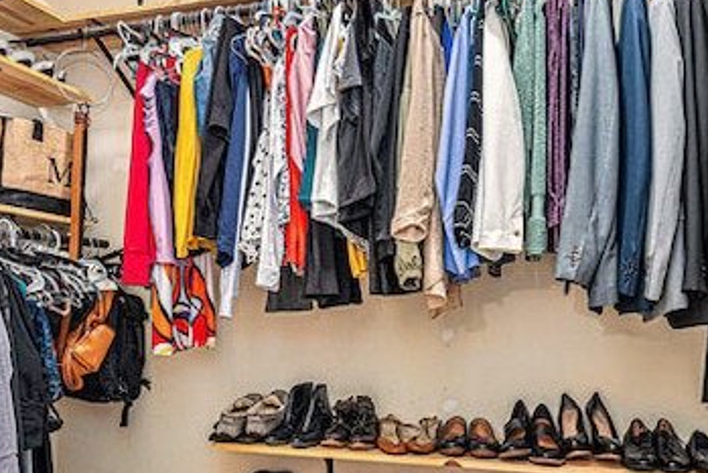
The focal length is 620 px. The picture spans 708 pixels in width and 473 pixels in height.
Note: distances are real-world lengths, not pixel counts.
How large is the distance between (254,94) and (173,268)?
655mm

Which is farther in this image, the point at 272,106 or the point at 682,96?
the point at 272,106

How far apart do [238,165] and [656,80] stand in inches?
46.6

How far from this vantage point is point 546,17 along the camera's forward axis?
5.75 ft

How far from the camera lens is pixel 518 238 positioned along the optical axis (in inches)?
63.3

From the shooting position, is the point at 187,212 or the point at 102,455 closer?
the point at 187,212

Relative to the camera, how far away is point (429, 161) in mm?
1696

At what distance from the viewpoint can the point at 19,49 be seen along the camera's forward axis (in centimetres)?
240

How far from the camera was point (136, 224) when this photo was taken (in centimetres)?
210

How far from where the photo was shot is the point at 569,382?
204 centimetres

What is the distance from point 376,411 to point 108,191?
1494 mm

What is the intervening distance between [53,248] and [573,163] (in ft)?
6.25

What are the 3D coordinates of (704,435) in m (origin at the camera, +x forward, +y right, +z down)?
(1.81, 1.08, 0.61)

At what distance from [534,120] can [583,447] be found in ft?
3.19

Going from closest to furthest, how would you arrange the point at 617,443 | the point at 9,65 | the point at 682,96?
the point at 682,96, the point at 617,443, the point at 9,65

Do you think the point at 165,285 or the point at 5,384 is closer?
the point at 5,384

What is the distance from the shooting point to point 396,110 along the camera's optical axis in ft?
5.86

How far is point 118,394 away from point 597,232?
5.92ft

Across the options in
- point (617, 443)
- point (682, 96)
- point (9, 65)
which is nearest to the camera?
point (682, 96)

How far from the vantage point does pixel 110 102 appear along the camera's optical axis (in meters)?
2.78

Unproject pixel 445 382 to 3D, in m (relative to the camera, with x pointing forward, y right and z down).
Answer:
(2.17, 0.33, 0.53)

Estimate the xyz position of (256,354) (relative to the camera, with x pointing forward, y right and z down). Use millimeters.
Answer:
(2421, -384, 472)

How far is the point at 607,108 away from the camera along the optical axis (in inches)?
62.6
